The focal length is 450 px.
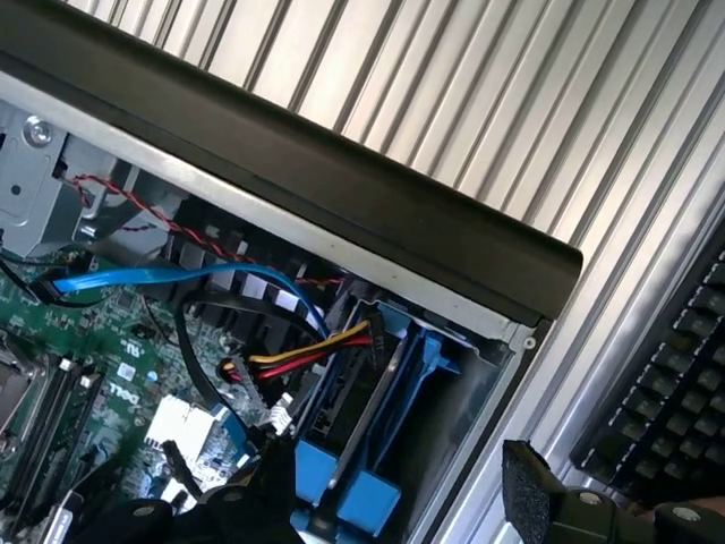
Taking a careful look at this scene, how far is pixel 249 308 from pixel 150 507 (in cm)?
14.8

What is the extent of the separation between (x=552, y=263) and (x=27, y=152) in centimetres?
29.1

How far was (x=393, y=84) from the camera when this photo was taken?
1.112ft

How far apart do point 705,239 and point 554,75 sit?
0.549 ft

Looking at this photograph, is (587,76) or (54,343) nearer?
(587,76)

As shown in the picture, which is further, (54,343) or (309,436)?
(54,343)

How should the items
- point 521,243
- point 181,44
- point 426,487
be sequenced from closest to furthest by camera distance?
point 521,243
point 426,487
point 181,44

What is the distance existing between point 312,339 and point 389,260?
10.0cm

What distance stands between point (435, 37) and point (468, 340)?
0.25 m

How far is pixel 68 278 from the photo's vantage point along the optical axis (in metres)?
0.23

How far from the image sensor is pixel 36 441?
0.36m

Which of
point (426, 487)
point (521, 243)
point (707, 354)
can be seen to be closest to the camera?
point (521, 243)

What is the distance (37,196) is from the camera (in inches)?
10.25

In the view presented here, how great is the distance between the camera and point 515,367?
0.18 m

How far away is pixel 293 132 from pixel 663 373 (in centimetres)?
30.5

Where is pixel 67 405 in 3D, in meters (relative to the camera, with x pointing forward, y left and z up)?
(0.329, 0.219, -0.095)

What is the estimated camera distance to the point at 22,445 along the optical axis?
0.37 metres

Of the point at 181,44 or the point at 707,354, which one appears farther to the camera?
the point at 181,44

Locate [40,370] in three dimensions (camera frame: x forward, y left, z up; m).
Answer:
(0.355, 0.259, -0.075)

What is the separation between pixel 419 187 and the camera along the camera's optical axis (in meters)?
0.18

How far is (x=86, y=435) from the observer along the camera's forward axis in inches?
14.29

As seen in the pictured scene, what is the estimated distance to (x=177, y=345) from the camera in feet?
1.13

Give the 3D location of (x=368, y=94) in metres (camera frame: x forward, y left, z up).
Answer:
(0.341, -0.005, 0.140)
